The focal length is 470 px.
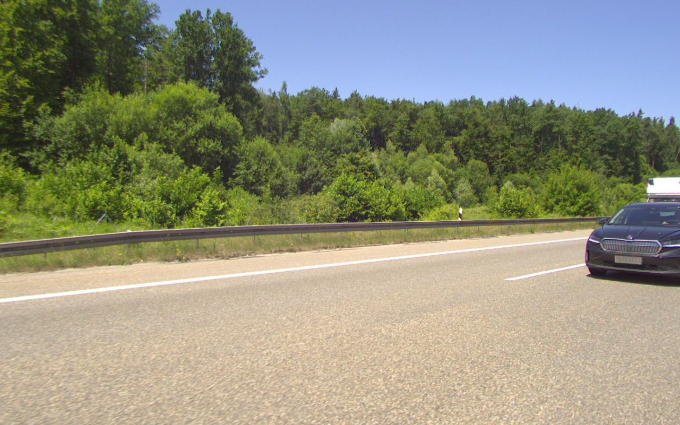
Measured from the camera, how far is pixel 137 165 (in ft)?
117

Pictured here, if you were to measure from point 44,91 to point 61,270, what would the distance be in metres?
38.9

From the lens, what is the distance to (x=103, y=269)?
1043cm

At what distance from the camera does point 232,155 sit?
43119 millimetres

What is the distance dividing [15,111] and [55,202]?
19957mm

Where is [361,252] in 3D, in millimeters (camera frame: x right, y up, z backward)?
(651, -1189, -14579)

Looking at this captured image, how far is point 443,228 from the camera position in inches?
894

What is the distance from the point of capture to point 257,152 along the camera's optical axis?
5553 centimetres

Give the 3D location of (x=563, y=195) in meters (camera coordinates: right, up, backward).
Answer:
(20.70, 1.48, -45.27)

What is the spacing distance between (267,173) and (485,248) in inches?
1461

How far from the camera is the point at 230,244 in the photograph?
45.8 ft

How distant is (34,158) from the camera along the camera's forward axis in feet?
119

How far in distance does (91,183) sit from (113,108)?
1554 cm

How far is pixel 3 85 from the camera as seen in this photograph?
35882 mm

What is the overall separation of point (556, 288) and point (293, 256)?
22.8ft

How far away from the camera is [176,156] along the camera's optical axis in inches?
1396

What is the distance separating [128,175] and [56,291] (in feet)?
77.4

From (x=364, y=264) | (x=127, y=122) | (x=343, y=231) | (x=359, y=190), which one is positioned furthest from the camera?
(x=127, y=122)

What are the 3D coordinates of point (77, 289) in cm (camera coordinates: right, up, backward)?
(-455, -128, -784)

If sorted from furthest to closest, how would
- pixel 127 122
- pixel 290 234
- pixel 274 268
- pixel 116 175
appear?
1. pixel 127 122
2. pixel 116 175
3. pixel 290 234
4. pixel 274 268

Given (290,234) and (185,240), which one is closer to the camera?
(185,240)

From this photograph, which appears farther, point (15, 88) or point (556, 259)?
point (15, 88)

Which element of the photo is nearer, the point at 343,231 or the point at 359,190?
the point at 343,231
